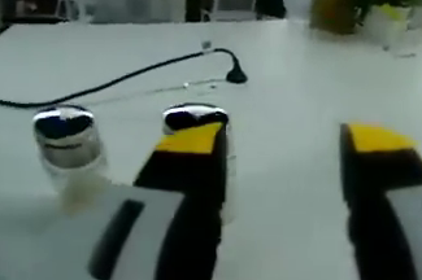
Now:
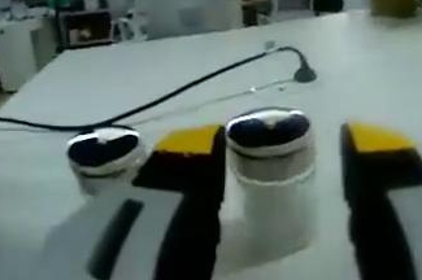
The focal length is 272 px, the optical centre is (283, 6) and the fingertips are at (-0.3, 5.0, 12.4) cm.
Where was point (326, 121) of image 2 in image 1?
[250, 121]
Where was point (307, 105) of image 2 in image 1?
[234, 105]
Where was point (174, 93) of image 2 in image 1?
[116, 81]
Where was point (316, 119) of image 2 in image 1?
[240, 119]
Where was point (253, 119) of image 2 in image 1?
[185, 113]
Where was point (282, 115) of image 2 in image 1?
[205, 110]
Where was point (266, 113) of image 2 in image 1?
[196, 108]
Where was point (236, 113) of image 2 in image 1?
[170, 105]
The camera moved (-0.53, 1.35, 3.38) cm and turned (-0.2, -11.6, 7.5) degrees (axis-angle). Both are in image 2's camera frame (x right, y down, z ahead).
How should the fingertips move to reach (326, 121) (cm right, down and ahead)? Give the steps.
In image 1: (250, 121)
Lens distortion: too large to triangulate
Estimated depth ≈ 30.1 cm
Right of the camera ≈ 5.1 cm
Down from the camera ≈ 13.7 cm
Offset = (right, down, depth) − fingertips = (5.1, 13.7, 30.1) − (-0.3, 5.0, 12.4) = (5.4, 8.7, 17.7) cm
Between the fingers? no
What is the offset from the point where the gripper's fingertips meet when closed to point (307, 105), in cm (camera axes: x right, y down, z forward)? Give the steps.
In image 1: (234, 105)
Lens distortion: small
With the camera's turn undone = (234, 105) rotated by (0.2, 11.6, -7.5) degrees = (303, 105)
Shift in x = 303 − 307 = -4 px, too small to triangulate
Estimated depth ≈ 34.7 cm
Right of the camera ≈ 3.1 cm
Down from the camera ≈ 13.3 cm
Offset = (right, down, depth) − fingertips = (3.1, 13.3, 34.7) − (-0.3, 5.0, 12.4) = (3.4, 8.3, 22.3) cm
Between the fingers? no
